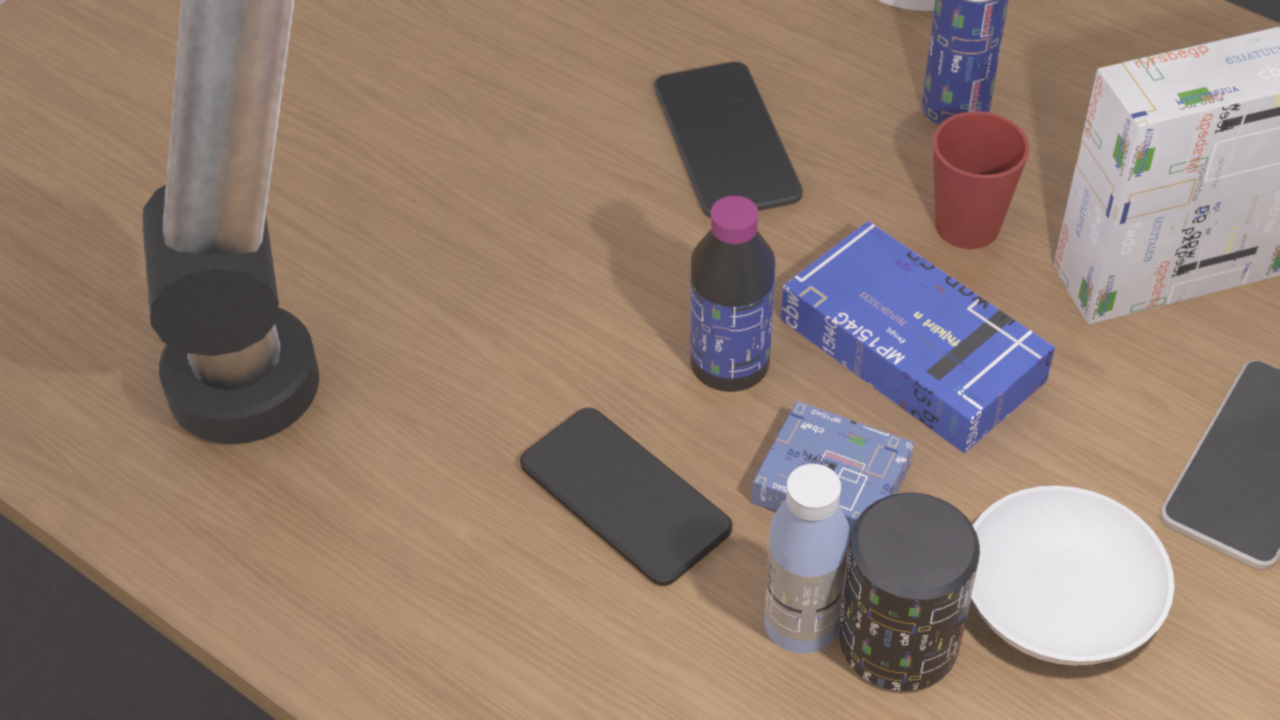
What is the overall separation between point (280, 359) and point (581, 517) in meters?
0.235

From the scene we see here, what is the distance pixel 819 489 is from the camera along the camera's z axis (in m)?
1.048

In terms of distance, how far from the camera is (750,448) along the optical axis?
1247 mm

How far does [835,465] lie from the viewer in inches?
47.44

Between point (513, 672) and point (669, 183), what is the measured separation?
434 millimetres

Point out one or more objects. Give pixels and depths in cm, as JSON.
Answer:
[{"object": "bowl", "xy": [1070, 575], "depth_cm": 117.4}]

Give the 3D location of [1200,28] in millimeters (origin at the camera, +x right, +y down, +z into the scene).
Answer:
(456, -270, 1514)

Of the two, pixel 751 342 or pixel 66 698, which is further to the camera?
pixel 66 698

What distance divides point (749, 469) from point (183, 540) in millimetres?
373

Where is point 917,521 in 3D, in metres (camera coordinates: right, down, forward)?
(0.160, 0.093, 1.074)

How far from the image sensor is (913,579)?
1.048 metres

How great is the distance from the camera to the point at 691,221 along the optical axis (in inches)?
54.49

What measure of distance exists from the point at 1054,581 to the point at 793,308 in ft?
0.871

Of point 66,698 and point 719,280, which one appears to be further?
point 66,698

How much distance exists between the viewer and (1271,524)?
119.1cm

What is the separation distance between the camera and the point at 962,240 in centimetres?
135.4

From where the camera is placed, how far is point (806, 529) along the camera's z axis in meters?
1.057

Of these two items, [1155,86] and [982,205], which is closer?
[1155,86]
